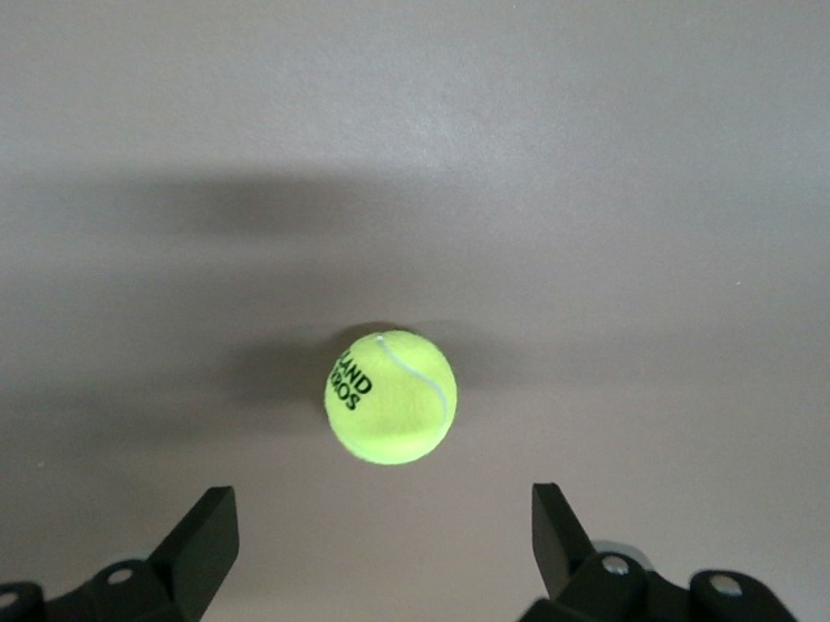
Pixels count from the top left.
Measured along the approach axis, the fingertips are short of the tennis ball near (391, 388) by 3 inches.
